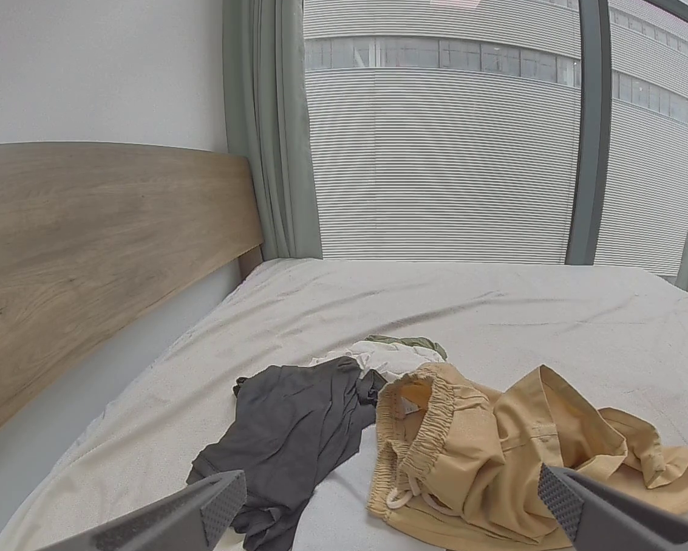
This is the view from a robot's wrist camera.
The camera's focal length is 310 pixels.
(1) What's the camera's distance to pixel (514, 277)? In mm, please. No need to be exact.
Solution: about 1116mm
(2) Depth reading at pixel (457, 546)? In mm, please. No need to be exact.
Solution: about 239mm
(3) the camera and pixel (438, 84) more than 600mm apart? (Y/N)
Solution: Y
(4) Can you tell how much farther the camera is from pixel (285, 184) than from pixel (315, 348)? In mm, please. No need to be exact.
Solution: about 666mm
